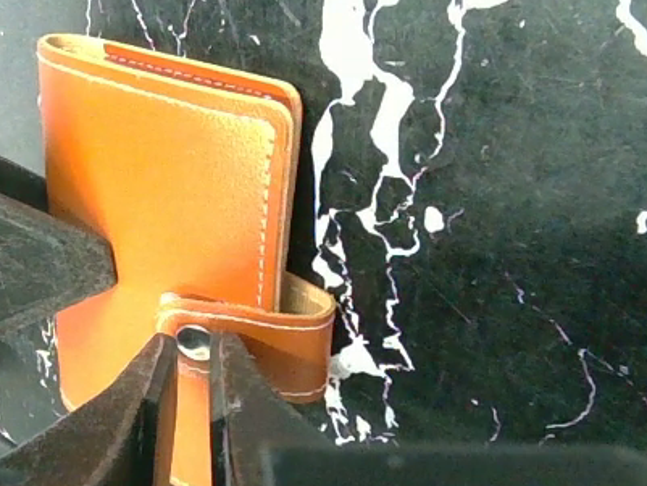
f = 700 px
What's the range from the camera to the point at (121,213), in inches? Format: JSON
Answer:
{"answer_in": 6.2}
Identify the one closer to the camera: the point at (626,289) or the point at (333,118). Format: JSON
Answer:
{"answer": "point at (626,289)"}
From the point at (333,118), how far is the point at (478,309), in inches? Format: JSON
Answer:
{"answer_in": 1.8}
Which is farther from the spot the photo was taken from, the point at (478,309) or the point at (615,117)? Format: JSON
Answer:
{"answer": "point at (478,309)"}
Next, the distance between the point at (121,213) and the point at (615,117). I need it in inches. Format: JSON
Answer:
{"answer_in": 4.0}
